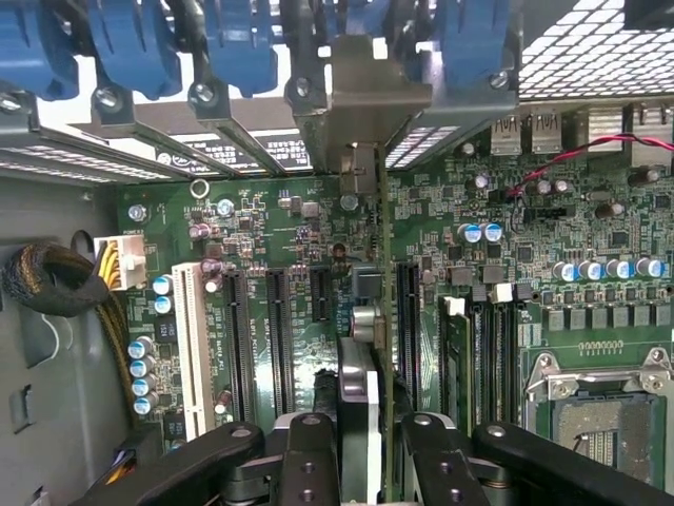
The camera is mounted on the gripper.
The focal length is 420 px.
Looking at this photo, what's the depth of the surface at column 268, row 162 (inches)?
about 6.3 in
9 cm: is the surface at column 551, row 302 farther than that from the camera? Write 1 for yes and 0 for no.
1
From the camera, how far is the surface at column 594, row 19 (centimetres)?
about 9.2 cm
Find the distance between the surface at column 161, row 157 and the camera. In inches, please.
about 5.4 in
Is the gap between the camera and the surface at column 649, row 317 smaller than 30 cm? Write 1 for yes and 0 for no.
1
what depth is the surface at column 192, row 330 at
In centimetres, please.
about 18.9 cm
